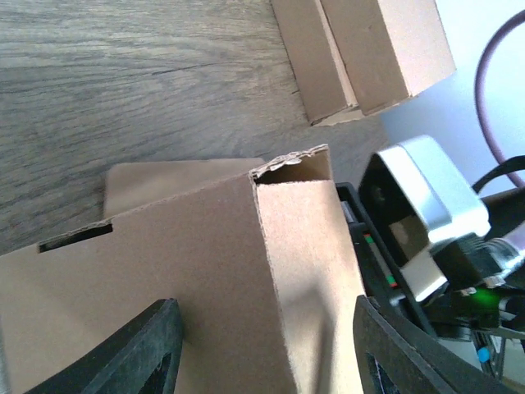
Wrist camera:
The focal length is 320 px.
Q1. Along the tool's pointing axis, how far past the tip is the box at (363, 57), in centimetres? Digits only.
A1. 34.0

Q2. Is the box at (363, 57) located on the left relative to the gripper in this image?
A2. nope

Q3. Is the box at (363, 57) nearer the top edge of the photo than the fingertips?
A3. yep

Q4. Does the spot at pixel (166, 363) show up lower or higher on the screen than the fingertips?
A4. lower

